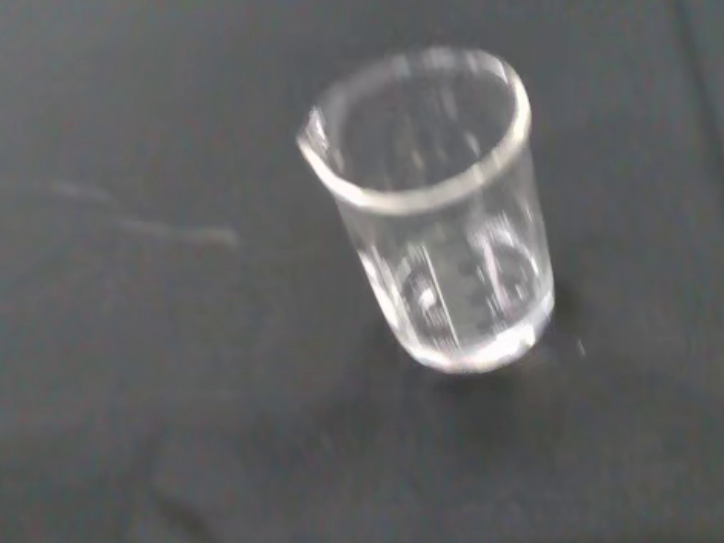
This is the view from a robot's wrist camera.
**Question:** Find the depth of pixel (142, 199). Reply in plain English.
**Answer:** That's 44.3 centimetres.

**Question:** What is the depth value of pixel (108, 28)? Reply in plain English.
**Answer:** Close to 54.0 centimetres.

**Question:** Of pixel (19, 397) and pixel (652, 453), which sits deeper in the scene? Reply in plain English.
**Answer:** pixel (19, 397)

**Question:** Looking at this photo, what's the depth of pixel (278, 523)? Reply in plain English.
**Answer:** 32.1 centimetres from the camera.

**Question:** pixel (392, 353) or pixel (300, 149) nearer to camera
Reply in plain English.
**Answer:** Pixel (392, 353) is nearer.

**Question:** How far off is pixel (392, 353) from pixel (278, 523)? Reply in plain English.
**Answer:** Around 7.5 centimetres.

